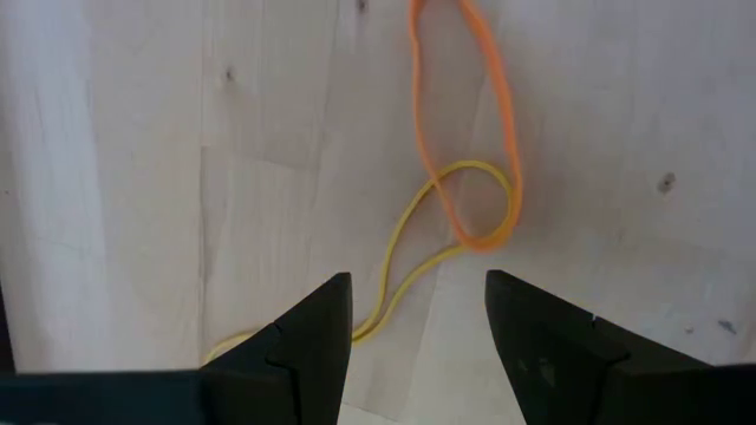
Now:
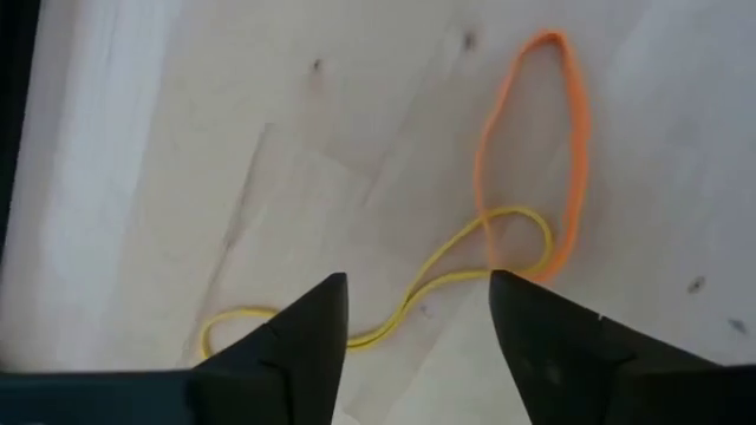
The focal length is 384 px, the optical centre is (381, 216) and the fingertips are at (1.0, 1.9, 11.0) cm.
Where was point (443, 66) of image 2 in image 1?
[346, 38]
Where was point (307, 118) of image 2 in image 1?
[236, 129]
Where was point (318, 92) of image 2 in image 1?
[237, 101]
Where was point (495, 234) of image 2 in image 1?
[450, 195]
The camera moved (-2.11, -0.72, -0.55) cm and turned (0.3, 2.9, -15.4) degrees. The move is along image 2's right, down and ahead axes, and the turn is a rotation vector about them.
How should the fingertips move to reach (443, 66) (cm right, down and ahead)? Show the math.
Same point in image 1: (346, 38)
Lens distortion: small
Corrected for the turn = (346, 38) rotated by (-0.3, -2.9, 15.4) degrees = (375, 34)
Shift in x = 375 - 443 = -68 px
Pixels from centre = 375 - 381 = -6 px
Depth = (focal length × move right - pixels from centre × move ahead) / shift = (384 × (-2.11) - (-6) × (-0.55)) / (-68) = (-810.24 - 3.3) / (-68) = -813.54 / (-68) = 12.0 cm
Right of the camera = (x - centre x) × depth / focal length = (443 - 381) × 12.0 / 384 = 1.9 cm
Down from the camera = (y - centre y) × depth / focal length = (66 - 216) × 12.0 / 384 = -4.7 cm
Offset = (right, down, depth) - fingertips = (1.9, -4.7, 12.0) - (1.0, 1.9, 11.0) = (0.9, -6.6, 1.0) cm
Is that point where the fingertips would close? no
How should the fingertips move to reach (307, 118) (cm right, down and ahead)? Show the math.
Same point in image 1: (236, 129)
Lens distortion: small
Corrected for the turn = (236, 129) rotated by (-0.3, -2.9, 15.4) degrees = (243, 91)
Shift in x = 243 - 307 = -64 px
Pixels from centre = 243 - 381 = -138 px
Depth = (focal length × move right - pixels from centre × move ahead) / shift = (384 × (-2.11) - (-138) × (-0.55)) / (-64) = (-810.24 - 75.9) / (-64) = -886.14 / (-64) = 13.8 cm
Right of the camera = (x - centre x) × depth / focal length = (307 - 381) × 13.8 / 384 = -2.7 cm
Down from the camera = (y - centre y) × depth / focal length = (118 - 216) × 13.8 / 384 = -3.5 cm
Offset = (right, down, depth) - fingertips = (-2.7, -3.5, 13.8) - (1.0, 1.9, 11.0) = (-3.7, -5.4, 2.8) cm
Is that point where the fingertips would close? no
